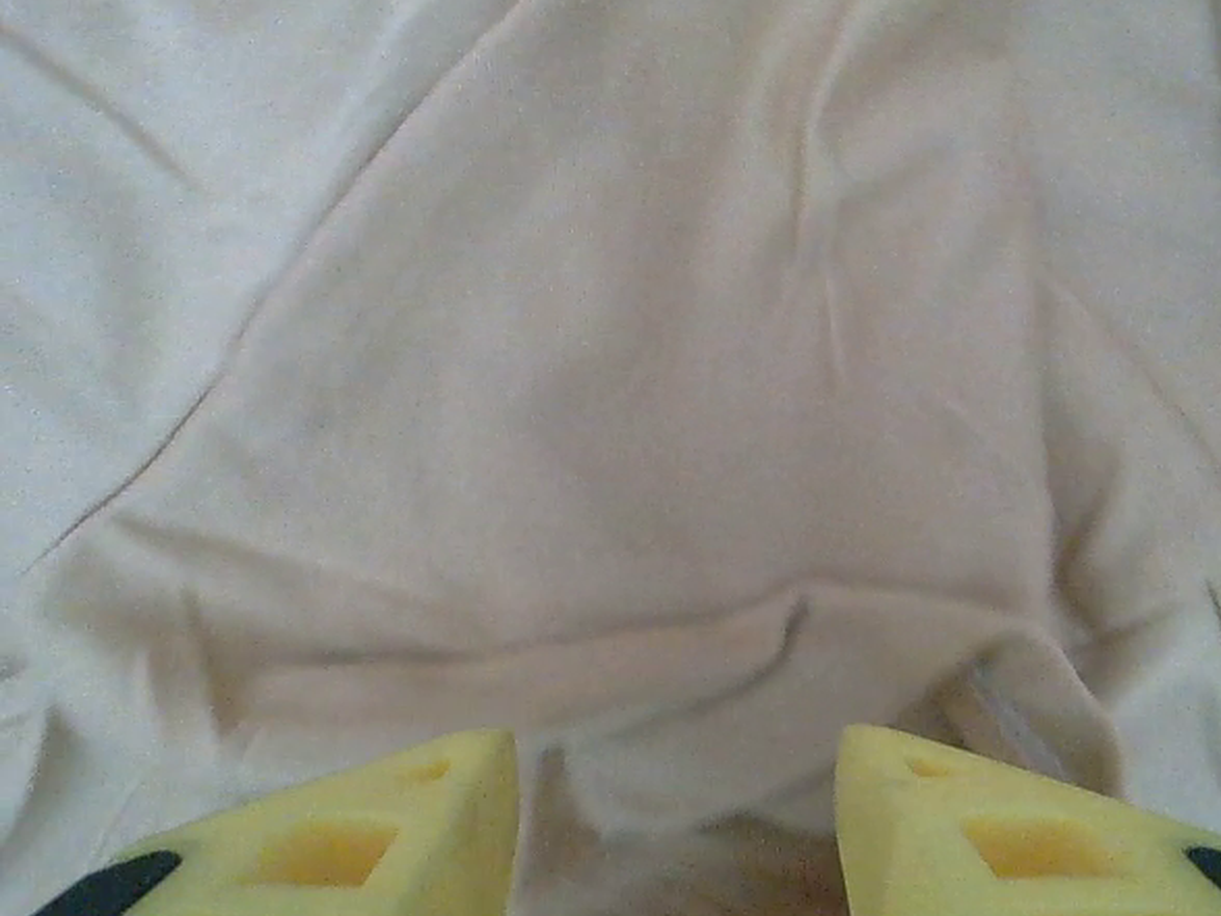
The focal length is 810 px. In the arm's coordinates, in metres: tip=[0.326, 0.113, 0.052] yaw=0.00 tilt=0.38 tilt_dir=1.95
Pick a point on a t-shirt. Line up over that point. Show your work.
T-shirt: at (688, 653)
Going straight down, the gripper lands at: (709, 653)
Gap right in the picture ≈ -0.004 m
Gap up in the picture ≈ 0.000 m
Picture right, in the arm's axes = (cos(yaw), sin(yaw)) = (cos(0.00), sin(0.00)) = (1.000, 0.000)
Picture up, in the arm's axes = (-sin(yaw), cos(yaw)) = (0.000, 1.000)
Move = gap right * picture right + gap up * picture up = -0.004 * (1.000, 0.000) + 0.000 * (0.000, 1.000) = (-0.004, 0.000) m
Target = tip + move = (0.326, 0.113) + (-0.004, 0.000) = (0.322, 0.113) m
Distance to move = sqrt((-0.004)^2 + 0.000^2) = 0.004 m
Lined up before the move (within 0.02 m)? 0.004 < 0.02, so yes
